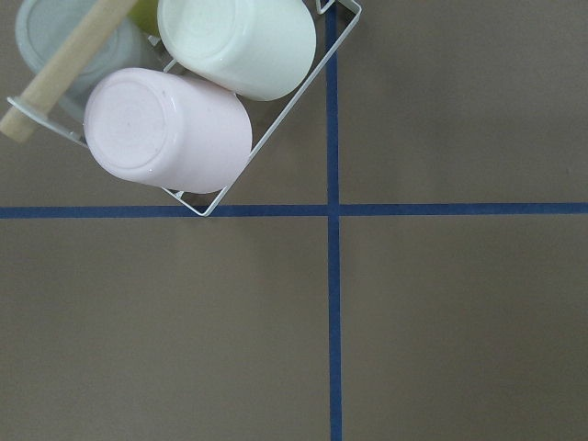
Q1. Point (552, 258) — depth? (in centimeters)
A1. 36.9 cm

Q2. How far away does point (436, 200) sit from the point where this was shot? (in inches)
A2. 14.7 in

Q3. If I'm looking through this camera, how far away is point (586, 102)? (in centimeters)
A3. 37.5 cm

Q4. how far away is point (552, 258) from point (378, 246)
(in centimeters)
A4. 15.1 cm

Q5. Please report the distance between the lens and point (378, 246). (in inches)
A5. 14.6 in

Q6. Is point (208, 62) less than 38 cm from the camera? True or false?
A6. True

